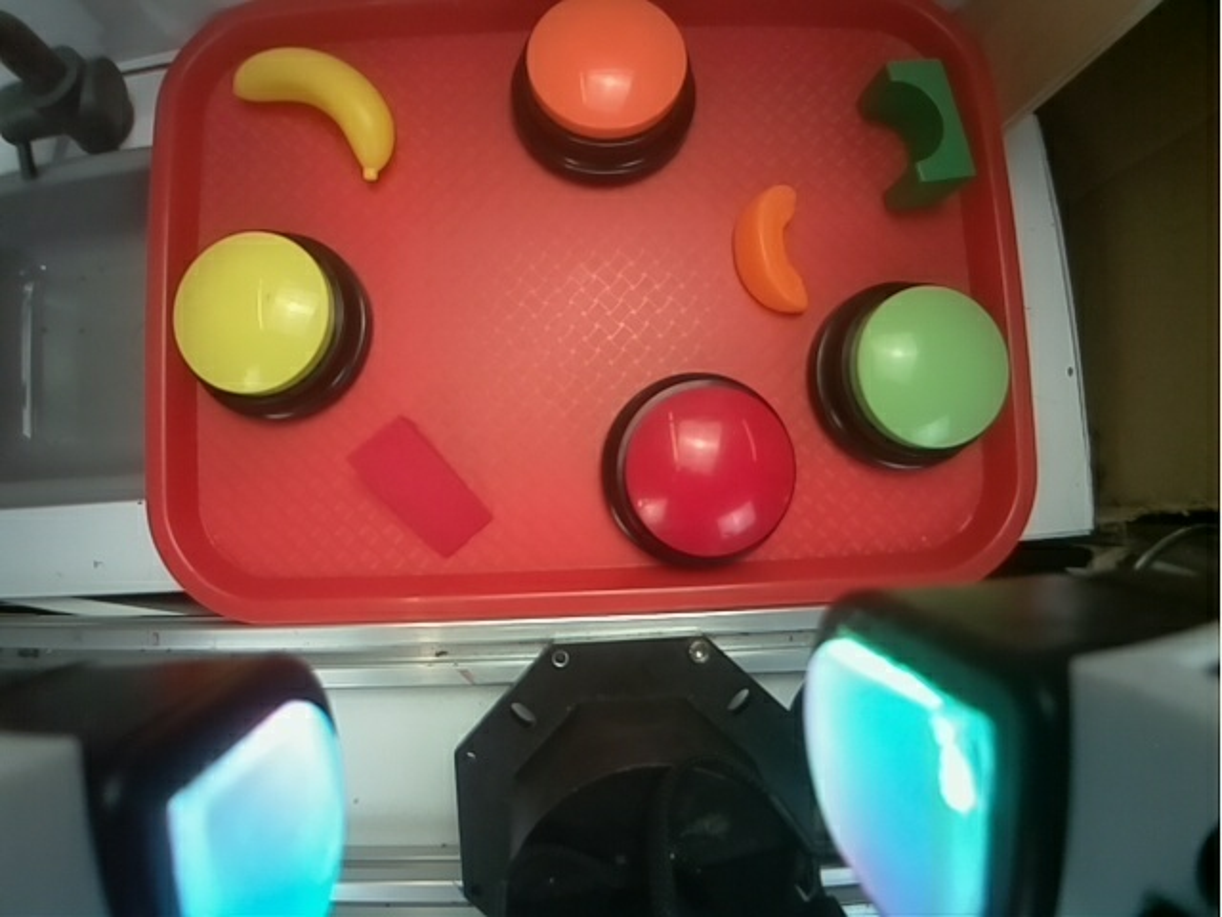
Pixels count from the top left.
For the wedge to be centred across the width of the image, it must move to the right.
The red button sits, compared with the wedge, to the right in the photo.
